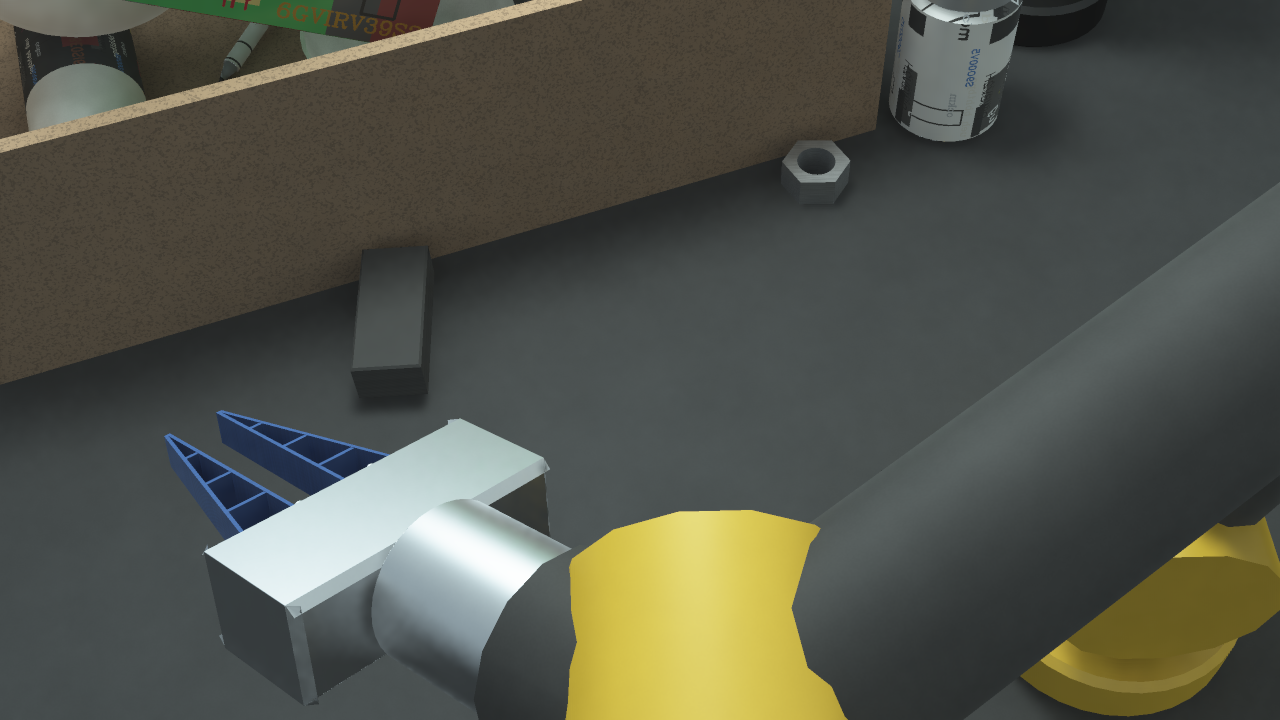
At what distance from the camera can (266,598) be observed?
0.48 metres

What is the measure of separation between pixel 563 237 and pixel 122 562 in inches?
13.08

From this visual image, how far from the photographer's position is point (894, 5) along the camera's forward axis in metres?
1.04

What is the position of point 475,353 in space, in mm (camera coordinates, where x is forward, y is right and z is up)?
(861, -100, 4)

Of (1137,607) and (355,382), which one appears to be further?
(355,382)

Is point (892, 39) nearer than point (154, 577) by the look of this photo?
No

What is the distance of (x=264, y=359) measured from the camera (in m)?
0.86

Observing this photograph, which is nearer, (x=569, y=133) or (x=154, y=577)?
(x=154, y=577)

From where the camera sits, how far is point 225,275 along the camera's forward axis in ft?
2.81

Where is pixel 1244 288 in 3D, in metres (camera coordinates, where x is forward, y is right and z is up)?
(0.442, 0.189, 0.022)

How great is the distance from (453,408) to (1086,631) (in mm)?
378

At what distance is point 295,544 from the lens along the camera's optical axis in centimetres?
50.2

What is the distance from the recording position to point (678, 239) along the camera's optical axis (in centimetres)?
91.2

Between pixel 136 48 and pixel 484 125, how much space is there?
0.36 metres

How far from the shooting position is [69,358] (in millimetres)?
863

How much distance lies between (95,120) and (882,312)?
46.3 cm

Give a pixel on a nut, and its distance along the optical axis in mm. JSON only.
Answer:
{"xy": [815, 160], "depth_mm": 938}

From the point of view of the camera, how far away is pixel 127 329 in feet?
2.83
